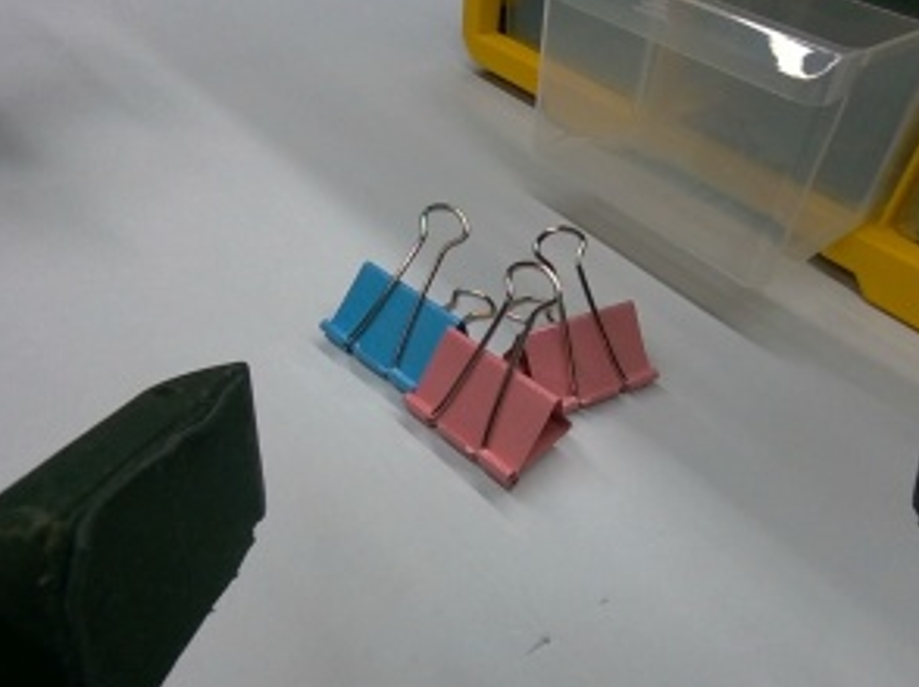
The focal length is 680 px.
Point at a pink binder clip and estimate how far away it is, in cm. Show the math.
Position in the image: (495, 416)
Edge pixels: (479, 340), (570, 426)
Size in pixels = √((570 − 479)² + (426 − 340)²) = 125 px
Physical size ≈ 3.5 cm
Distance = focal length × physical size ÷ size in pixels = 680 × 3.5 ÷ 125 = 19.0 cm
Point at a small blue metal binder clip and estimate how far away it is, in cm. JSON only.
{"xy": [386, 326], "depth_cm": 20.8}
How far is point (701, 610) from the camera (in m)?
0.164
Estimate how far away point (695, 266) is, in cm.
27.7
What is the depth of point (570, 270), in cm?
26.4
